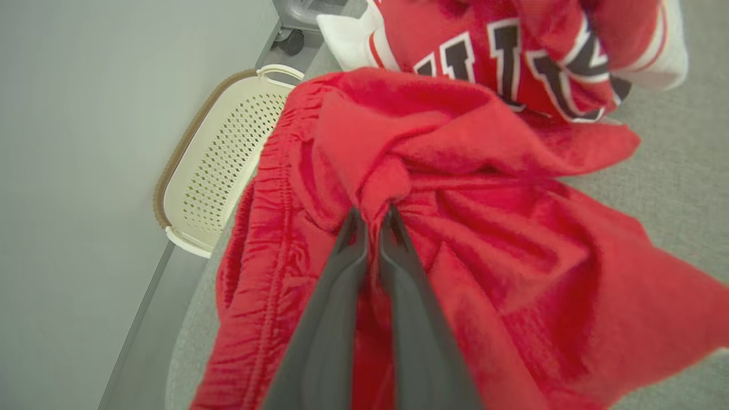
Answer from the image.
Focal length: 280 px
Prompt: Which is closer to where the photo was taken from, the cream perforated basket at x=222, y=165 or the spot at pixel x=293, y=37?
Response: the cream perforated basket at x=222, y=165

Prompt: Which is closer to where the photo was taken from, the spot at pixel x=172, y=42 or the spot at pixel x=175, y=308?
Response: the spot at pixel x=172, y=42

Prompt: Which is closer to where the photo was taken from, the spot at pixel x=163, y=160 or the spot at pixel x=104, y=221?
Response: the spot at pixel x=104, y=221

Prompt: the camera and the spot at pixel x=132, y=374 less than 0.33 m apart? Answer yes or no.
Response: no

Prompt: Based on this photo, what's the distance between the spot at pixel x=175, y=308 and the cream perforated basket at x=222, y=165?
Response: 0.275 m

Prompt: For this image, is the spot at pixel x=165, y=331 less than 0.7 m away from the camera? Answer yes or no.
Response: yes

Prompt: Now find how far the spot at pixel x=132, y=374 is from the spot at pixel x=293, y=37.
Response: 0.754 m

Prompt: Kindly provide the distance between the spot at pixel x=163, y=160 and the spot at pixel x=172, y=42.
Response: 0.177 m

